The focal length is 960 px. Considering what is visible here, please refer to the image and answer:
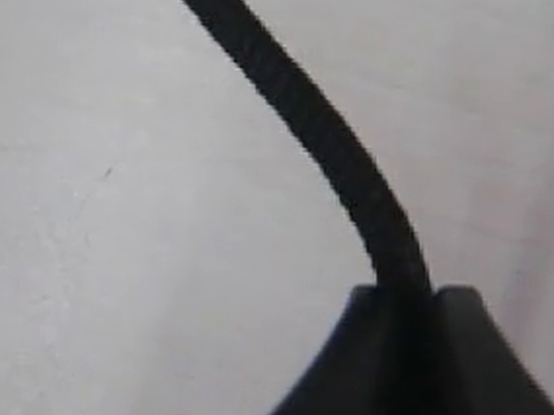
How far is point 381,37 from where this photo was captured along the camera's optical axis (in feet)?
0.600

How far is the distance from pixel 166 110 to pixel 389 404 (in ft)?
0.353

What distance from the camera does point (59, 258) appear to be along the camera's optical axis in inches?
7.43

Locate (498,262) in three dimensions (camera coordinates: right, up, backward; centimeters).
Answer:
(4.2, -1.1, -18.2)

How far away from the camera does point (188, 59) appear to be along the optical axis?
0.610ft

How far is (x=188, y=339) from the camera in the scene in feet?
0.615

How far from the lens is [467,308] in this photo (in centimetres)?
10.9

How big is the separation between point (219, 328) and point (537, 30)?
0.084 meters

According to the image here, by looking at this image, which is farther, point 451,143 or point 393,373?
point 451,143

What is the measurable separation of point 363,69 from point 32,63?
0.063 meters

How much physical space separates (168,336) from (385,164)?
5.2 centimetres

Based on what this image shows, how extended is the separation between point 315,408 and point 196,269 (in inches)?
3.98

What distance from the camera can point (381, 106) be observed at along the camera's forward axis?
0.183 metres

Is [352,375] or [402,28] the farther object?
[402,28]

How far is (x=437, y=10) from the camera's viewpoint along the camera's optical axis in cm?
18.2

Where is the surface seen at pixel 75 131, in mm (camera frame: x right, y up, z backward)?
(-38, 15, -188)

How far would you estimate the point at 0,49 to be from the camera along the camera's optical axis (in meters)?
0.189

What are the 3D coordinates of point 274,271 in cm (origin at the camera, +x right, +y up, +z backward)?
(0.0, -1.2, -18.6)

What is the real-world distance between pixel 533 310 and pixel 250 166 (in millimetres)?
61

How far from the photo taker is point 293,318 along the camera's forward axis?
0.186 m

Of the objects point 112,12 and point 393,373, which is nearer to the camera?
point 393,373
